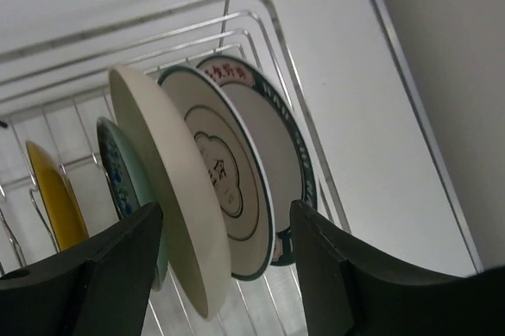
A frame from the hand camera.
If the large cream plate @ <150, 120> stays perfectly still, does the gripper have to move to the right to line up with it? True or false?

False.

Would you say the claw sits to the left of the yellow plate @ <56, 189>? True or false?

False.

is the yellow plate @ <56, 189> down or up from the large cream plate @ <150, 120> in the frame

down

